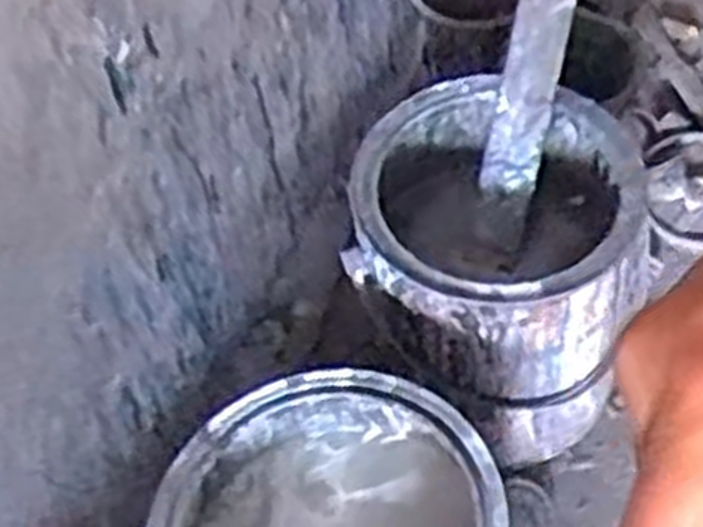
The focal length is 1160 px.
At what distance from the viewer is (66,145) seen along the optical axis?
546 millimetres

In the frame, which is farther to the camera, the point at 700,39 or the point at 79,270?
the point at 700,39

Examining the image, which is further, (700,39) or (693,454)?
(700,39)

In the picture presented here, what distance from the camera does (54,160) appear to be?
541 mm

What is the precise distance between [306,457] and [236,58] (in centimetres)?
23.5

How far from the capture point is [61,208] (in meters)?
0.555

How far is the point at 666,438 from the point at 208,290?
0.569 m

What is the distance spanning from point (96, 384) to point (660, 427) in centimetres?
47.4

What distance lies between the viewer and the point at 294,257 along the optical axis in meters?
0.868

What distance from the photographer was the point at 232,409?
1.904ft

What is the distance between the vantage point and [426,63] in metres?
0.998

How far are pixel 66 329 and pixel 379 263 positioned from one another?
0.162 m

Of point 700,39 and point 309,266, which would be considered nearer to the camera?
point 309,266

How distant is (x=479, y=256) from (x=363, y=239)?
0.346 feet

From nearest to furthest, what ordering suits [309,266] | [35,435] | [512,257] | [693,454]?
[693,454] < [35,435] < [512,257] < [309,266]

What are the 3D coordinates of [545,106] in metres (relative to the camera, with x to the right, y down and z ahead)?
(0.116, -0.093, 0.679)

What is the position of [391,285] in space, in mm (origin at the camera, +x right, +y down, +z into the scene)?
(22, 12, 631)

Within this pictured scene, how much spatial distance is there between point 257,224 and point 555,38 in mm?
245

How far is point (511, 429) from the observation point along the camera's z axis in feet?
2.357

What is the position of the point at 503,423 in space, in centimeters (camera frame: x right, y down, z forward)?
(9.4, 9.9, 71.1)

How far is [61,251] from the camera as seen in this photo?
0.566 metres

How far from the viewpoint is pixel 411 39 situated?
97.1 centimetres

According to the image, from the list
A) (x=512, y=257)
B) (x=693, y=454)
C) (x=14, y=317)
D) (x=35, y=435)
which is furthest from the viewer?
(x=512, y=257)
